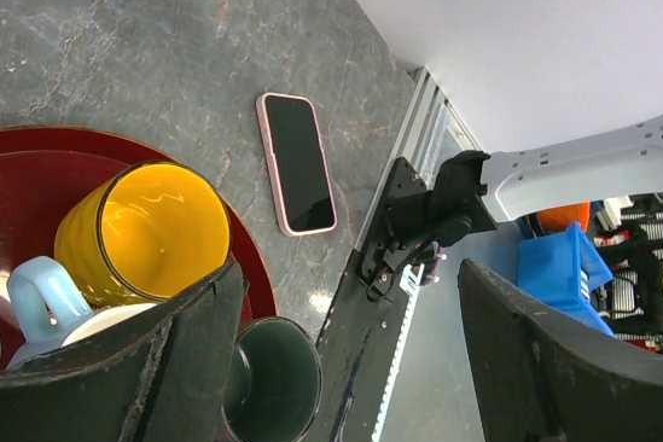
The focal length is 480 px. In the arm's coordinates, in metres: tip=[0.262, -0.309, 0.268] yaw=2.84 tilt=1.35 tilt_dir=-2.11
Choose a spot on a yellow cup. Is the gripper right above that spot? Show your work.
Yellow cup: at (147, 234)
Spot straight below the gripper: (76, 331)
Error right in the image ~ 0.034 m
Error up in the image ~ 0.073 m
Image right, in the arm's axes = (cos(yaw), sin(yaw)) = (cos(2.84), sin(2.84)) = (-0.955, 0.297)
Image up, in the arm's axes = (-sin(yaw), cos(yaw)) = (-0.297, -0.955)
Move = error right * image right + error up * image up = 0.034 * (-0.955, 0.297) + 0.073 * (-0.297, -0.955) = (-0.054, -0.060) m
New position = tip + move = (0.262, -0.309) + (-0.054, -0.060) = (0.208, -0.369) m
Distance to move = sqrt((-0.054)**2 + (-0.060)**2) = 0.081 m
Lined up (within 0.02 m)? 0.081 >= 0.02, so no
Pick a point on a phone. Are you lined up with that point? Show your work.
Phone: at (303, 198)
Spot straight below the gripper: (76, 331)
Error right in the image ~ 0.192 m
Error up in the image ~ 0.152 m
Image right, in the arm's axes = (cos(yaw), sin(yaw)) = (cos(2.84), sin(2.84)) = (-0.955, 0.297)
Image up, in the arm's axes = (-sin(yaw), cos(yaw)) = (-0.297, -0.955)
Move = error right * image right + error up * image up = 0.192 * (-0.955, 0.297) + 0.152 * (-0.297, -0.955) = (-0.229, -0.088) m
New position = tip + move = (0.262, -0.309) + (-0.229, -0.088) = (0.033, -0.397) m
Distance to move = sqrt((-0.229)**2 + (-0.088)**2) = 0.245 m
Lined up (within 0.02 m)? 0.245 >= 0.02, so no
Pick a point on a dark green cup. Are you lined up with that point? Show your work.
Dark green cup: at (273, 382)
Spot straight below the gripper: (76, 331)
Error right in the image ~ 0.143 m
Error up in the image ~ -0.031 m
Image right, in the arm's axes = (cos(yaw), sin(yaw)) = (cos(2.84), sin(2.84)) = (-0.955, 0.297)
Image up, in the arm's axes = (-sin(yaw), cos(yaw)) = (-0.297, -0.955)
Move = error right * image right + error up * image up = 0.143 * (-0.955, 0.297) + (-0.031) * (-0.297, -0.955) = (-0.127, 0.072) m
New position = tip + move = (0.262, -0.309) + (-0.127, 0.072) = (0.135, -0.237) m
Distance to move = sqrt((-0.127)**2 + 0.072**2) = 0.146 m
Lined up (within 0.02 m)? 0.146 >= 0.02, so no
